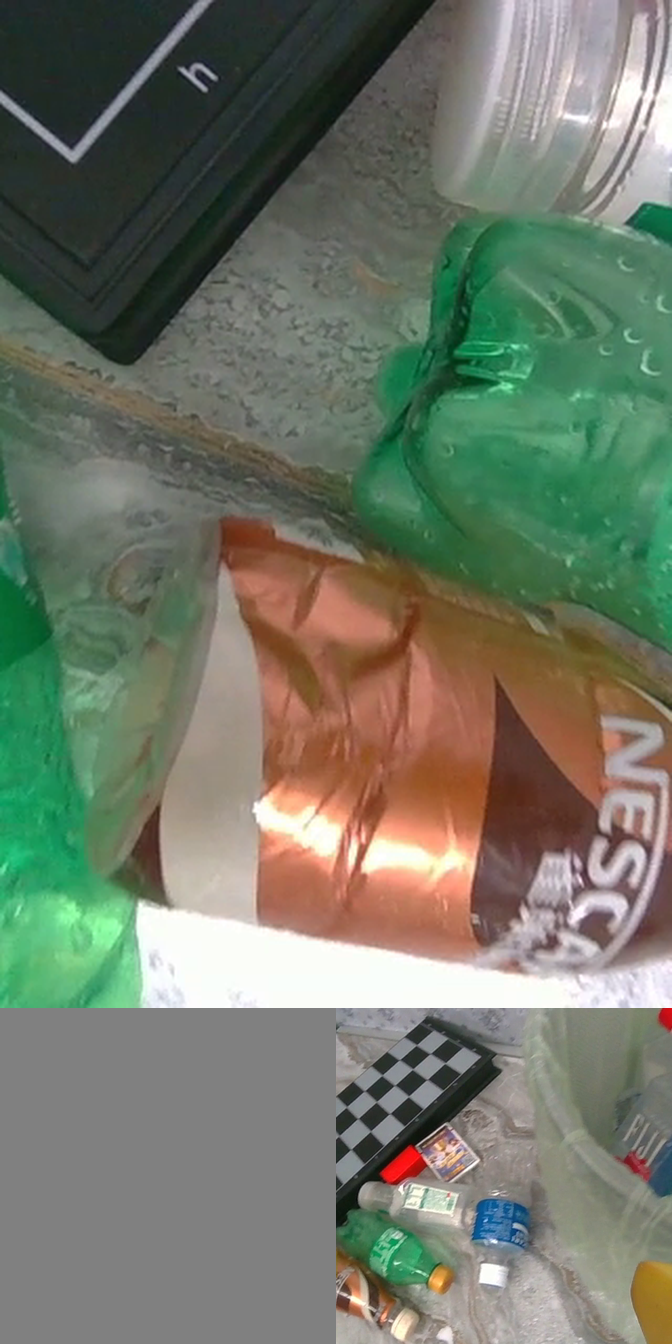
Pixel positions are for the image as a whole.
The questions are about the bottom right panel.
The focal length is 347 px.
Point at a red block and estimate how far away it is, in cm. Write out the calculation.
Position in the image: (403, 1165)
Endpoints: (388, 1183), (420, 1153)
Size in the image = √((420 − 388)² + (1183 − 1153)²) = 44 px
True size ≈ 6.0 cm
Depth = focal length × true size / size in the image = 347 × 6.0 / 44 = 47.3 cm
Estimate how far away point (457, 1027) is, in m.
0.631
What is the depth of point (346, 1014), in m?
0.757
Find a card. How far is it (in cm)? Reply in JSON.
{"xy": [447, 1152], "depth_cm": 49.1}
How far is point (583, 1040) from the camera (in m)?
0.234
